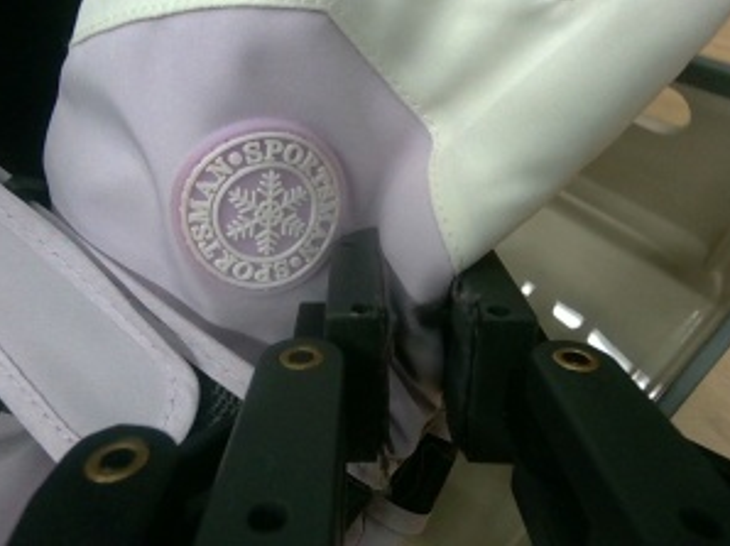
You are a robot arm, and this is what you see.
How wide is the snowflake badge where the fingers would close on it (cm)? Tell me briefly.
Around 2.6 centimeters, I'd say.
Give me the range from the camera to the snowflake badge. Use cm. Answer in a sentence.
The depth is 8.4 centimeters.
